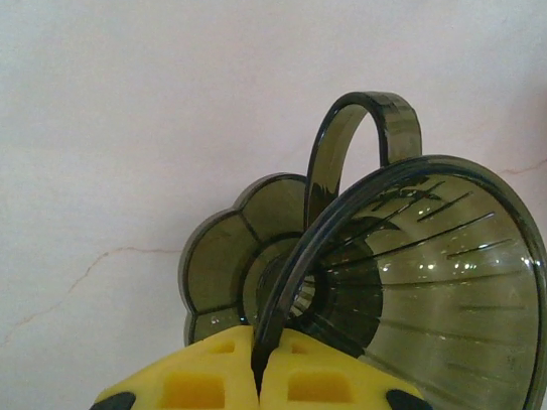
the dripper at pixel 437,283 depth estimate: 14.1 cm.
measured depth of the point at 270,389: 6.4 cm.
the point at 136,243 depth from viewpoint: 20.9 cm.
distance from camera to the point at 336,308: 15.1 cm.
camera depth of the point at 308,129: 23.6 cm.
farther from lens, the point at 214,288 or the point at 116,210: The point at 116,210.
the point at 254,387 camera distance: 6.5 cm.
